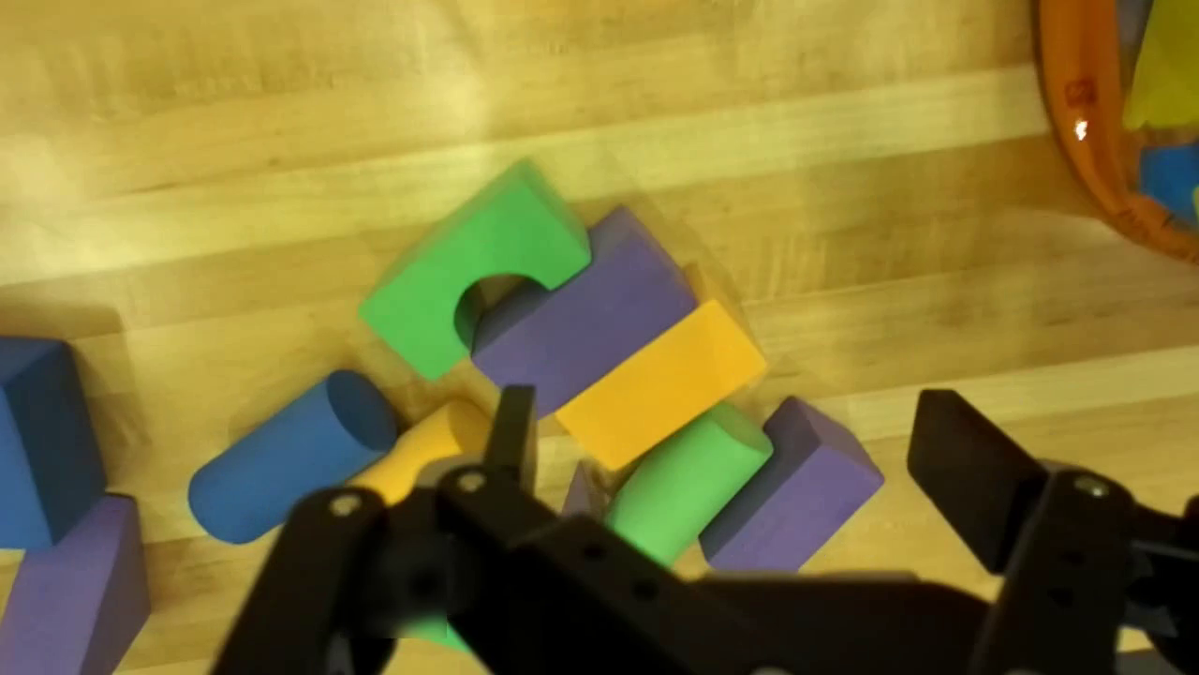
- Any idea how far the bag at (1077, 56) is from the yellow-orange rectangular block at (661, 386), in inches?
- 6.9 in.
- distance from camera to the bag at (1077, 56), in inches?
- 9.0 in.
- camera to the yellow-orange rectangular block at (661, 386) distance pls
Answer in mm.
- 246 mm.
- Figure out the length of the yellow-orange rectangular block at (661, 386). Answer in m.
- 0.073 m.
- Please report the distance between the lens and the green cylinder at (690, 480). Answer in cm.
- 26.3 cm.
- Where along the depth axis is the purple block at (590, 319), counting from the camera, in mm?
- 236 mm.
